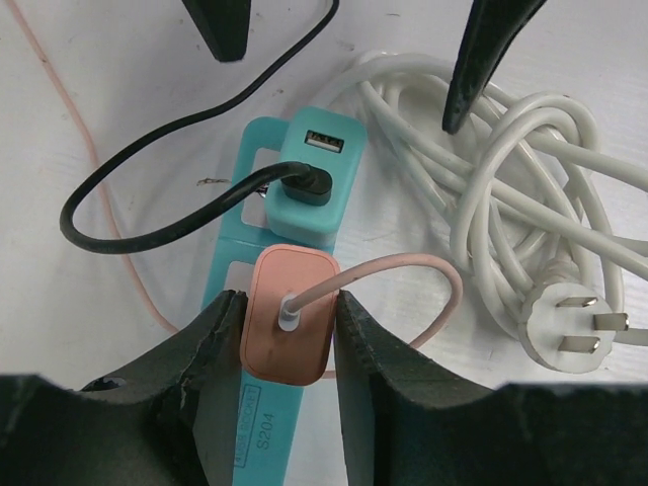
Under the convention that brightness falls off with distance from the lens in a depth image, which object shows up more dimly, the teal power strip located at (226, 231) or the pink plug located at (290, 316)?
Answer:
the teal power strip
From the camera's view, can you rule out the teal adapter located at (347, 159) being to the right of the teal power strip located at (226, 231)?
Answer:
no
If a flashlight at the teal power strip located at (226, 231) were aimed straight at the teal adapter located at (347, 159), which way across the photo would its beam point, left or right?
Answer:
right
